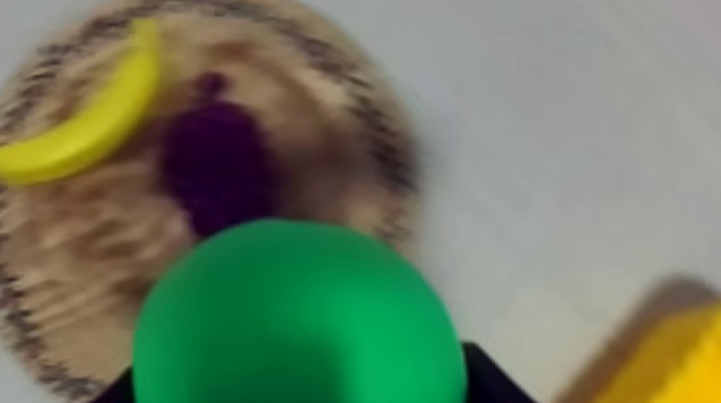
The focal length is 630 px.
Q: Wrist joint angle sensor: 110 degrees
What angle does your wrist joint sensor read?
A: 110 degrees
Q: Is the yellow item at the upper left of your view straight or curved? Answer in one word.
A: Curved
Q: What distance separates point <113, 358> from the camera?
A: 36.8 centimetres
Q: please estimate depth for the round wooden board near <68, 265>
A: 37.5 centimetres
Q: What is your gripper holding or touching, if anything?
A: The gripper appears to be holding a smooth, rounded green object.
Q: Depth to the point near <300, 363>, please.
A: 9.1 centimetres
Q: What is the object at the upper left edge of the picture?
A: A yellow toy banana
